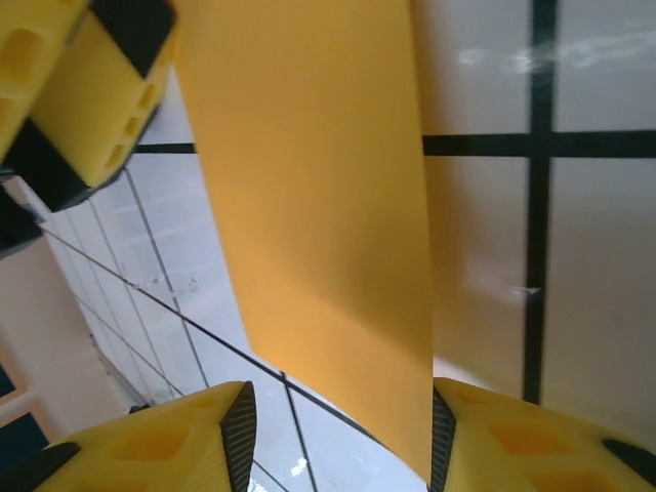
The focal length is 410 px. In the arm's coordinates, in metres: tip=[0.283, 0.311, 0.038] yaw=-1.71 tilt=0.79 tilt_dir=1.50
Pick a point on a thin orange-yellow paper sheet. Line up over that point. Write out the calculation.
Thin orange-yellow paper sheet: pixel (299, 91)
Going straight down, the gripper lands at: (401, 346)
Offset right in the image ~ -0.034 m
Offset up in the image ~ 0.061 m
Image right, in the arm's axes = (cos(yaw), sin(yaw)) = (cos(-1.71), sin(-1.71)) = (-0.139, -0.990)
Image up, in the arm's axes = (-sin(yaw), cos(yaw)) = (0.990, -0.139)
Move = offset right * image right + offset up * image up = -0.034 * (-0.139, -0.990) + 0.061 * (0.990, -0.139) = (0.065, 0.025) m
Goal = tip + move = (0.283, 0.311) + (0.065, 0.025) = (0.348, 0.336) m
Length of the move = sqrt(0.065**2 + 0.025**2) = 0.070 m
Lined up already (within 0.02 m)? 0.070 >= 0.02, so no
